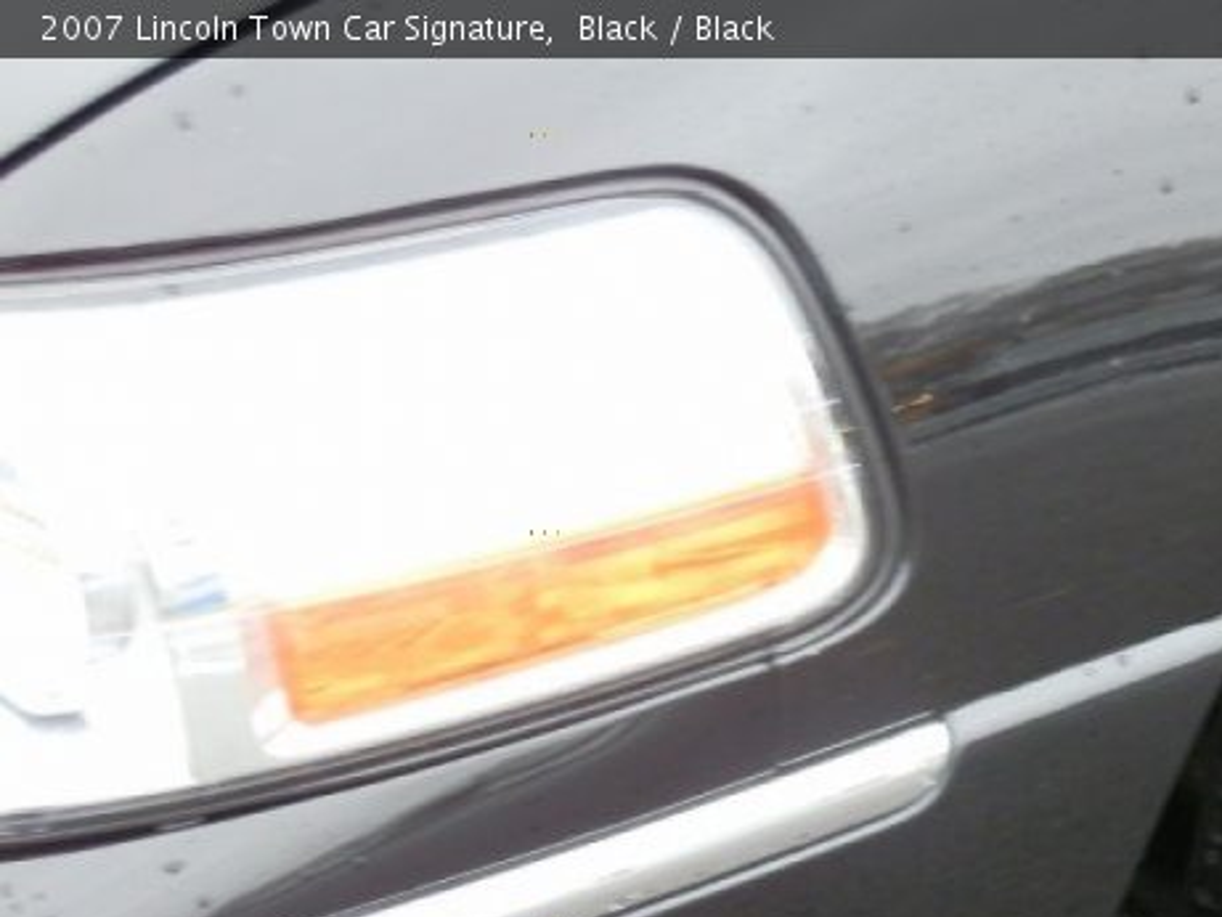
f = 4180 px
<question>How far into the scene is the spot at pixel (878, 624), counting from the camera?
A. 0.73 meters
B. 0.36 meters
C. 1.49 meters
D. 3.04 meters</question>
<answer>C. 1.49 meters</answer>
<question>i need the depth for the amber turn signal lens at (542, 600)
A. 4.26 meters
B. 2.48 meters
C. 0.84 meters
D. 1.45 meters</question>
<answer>D. 1.45 meters</answer>
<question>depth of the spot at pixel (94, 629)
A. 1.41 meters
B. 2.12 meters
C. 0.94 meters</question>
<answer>A. 1.41 meters</answer>
